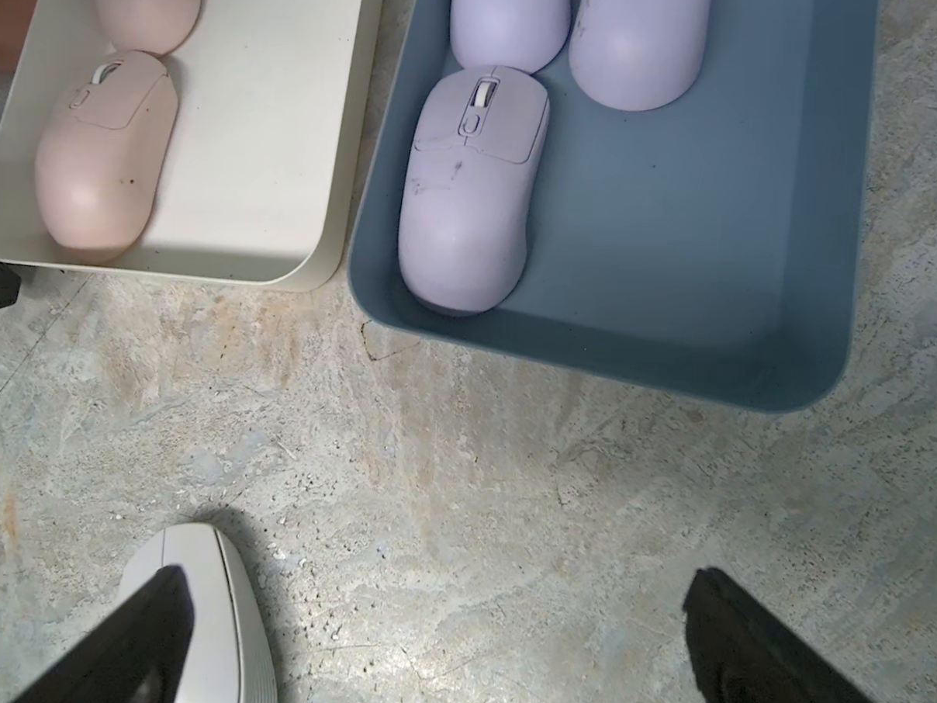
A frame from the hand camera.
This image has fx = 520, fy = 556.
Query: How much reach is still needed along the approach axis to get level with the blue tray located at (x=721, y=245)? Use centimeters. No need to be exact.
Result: 16 cm.
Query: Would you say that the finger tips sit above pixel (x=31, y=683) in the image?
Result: Yes.
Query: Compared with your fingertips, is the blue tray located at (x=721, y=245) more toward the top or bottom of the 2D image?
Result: Top.
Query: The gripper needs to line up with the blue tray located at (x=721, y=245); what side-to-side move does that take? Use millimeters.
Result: Right: 129 mm.
